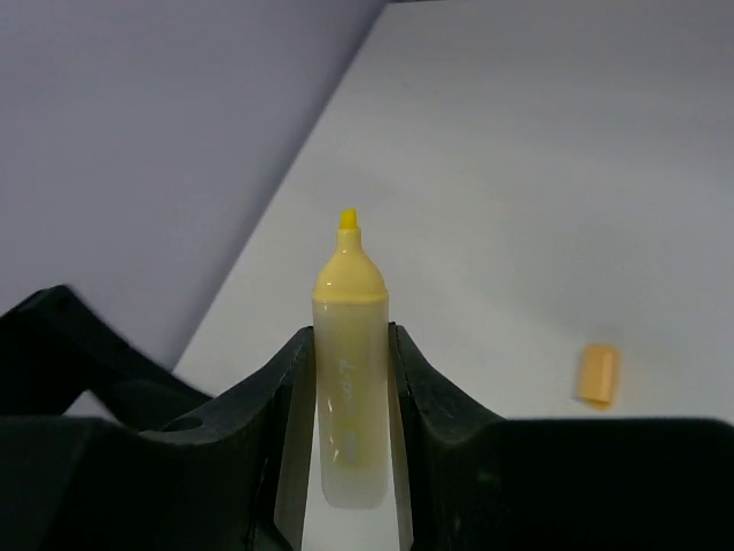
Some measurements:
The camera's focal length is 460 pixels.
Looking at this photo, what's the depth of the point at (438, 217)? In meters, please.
0.47 meters

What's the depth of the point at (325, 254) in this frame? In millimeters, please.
545 millimeters

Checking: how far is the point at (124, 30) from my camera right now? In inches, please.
19 inches

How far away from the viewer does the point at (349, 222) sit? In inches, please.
6 inches

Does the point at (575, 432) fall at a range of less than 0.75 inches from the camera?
No

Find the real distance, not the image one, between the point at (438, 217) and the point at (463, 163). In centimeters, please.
6 centimeters

